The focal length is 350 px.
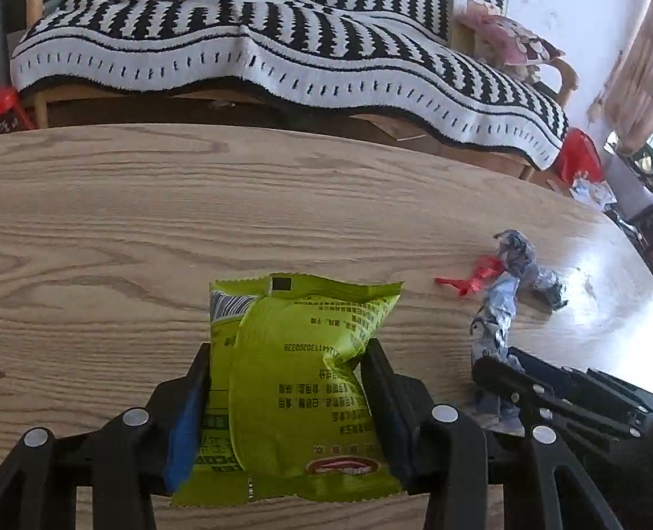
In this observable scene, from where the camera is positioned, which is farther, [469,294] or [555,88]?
[555,88]

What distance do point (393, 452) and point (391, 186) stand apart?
28.7 centimetres

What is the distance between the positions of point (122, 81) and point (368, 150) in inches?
25.38

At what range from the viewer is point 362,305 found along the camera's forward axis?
4.48 inches

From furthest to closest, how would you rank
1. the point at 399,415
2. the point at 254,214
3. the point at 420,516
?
1. the point at 254,214
2. the point at 420,516
3. the point at 399,415

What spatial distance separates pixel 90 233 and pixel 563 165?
245.2cm

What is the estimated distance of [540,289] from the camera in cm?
27.2

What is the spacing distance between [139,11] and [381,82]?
60.9cm

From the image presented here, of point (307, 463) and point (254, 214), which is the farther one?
point (254, 214)

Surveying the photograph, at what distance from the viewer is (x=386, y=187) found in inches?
13.03

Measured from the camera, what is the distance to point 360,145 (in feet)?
1.225

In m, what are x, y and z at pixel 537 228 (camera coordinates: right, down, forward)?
(0.263, -0.044, 0.376)

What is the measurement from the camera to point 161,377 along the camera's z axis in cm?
16.3

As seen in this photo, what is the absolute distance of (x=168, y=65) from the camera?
0.629 meters

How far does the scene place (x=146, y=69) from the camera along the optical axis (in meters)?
0.621

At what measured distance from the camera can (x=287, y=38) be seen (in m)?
0.659

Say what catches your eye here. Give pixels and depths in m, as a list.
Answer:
- black-and-white striped blanket (285, 41): 0.659 m
- green snack bag (302, 388): 0.088 m
- wooden table (57, 246): 0.191 m

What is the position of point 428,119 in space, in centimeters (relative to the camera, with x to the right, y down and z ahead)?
(27.3, -37.6, 83.1)
